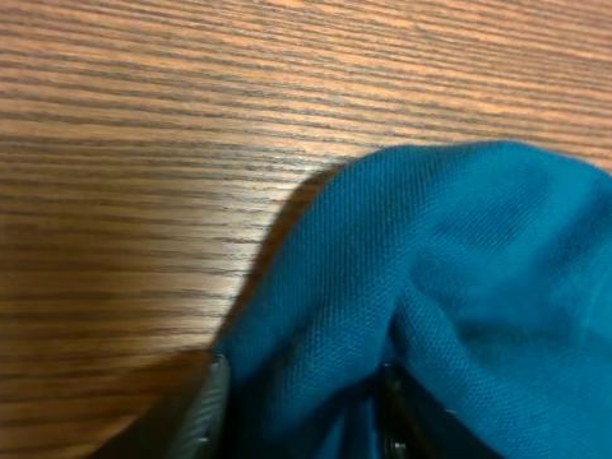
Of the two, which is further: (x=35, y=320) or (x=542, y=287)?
(x=542, y=287)

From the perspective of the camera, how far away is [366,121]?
0.385 feet

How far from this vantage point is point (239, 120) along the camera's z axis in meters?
0.108

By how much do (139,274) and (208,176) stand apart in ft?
0.096

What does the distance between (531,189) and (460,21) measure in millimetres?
58

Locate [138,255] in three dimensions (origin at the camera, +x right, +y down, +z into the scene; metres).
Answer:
(-0.040, 0.006, 0.099)

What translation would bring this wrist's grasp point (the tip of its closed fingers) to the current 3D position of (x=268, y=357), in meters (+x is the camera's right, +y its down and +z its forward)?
(-0.007, -0.004, 0.000)

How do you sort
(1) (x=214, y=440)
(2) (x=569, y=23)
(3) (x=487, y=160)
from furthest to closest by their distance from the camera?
(2) (x=569, y=23)
(3) (x=487, y=160)
(1) (x=214, y=440)

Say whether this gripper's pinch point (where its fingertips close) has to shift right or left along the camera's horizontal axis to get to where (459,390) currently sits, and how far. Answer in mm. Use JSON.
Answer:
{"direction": "right", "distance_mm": 38}

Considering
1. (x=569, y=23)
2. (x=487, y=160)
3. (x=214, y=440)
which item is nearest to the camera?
(x=214, y=440)

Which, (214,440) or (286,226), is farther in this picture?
(286,226)

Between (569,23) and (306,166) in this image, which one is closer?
(306,166)

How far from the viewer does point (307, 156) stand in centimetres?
11.2

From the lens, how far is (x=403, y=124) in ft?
0.396

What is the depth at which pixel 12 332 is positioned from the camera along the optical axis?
0.090m

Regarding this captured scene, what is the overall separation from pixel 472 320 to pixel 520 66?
0.275 ft

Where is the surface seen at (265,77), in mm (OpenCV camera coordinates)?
(-11, -41, 111)

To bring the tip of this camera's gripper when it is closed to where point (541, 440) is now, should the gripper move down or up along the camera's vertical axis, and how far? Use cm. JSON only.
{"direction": "down", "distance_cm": 2.0}

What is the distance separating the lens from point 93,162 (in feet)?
0.321

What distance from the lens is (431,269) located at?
10.7 centimetres

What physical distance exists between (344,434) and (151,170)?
79 millimetres

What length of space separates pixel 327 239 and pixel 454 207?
34mm

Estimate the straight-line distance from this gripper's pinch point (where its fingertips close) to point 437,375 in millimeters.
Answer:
33

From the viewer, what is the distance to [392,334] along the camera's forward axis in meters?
0.103

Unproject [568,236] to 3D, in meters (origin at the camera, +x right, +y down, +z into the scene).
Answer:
(0.076, 0.002, 0.120)

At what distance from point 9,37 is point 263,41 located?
6.0 centimetres

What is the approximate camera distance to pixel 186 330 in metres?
0.100
